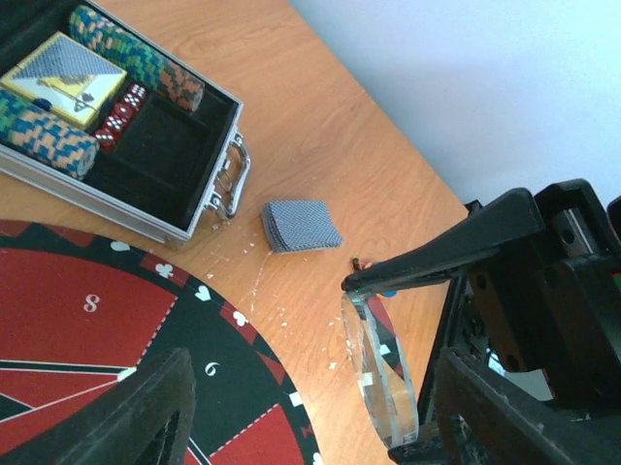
Not the pixel distance, the real one: how far is the surface at (309, 55) from the surface at (56, 158)?
19.6 inches

Need to know the nearer one: the surface at (362, 328) or the surface at (56, 158).
The surface at (362, 328)

please estimate depth for the surface at (396, 119)
31.3 inches

Depth estimate for the surface at (309, 55), please.
26.4 inches

In three-dimensional space, how far apart are the surface at (362, 328) and the surface at (151, 204)?
10.6 inches

If I'm looking through this camera, how far away is the surface at (568, 295)?
5.4 inches

So how far away from us is the surface at (335, 302) in this picture?
17.8 inches

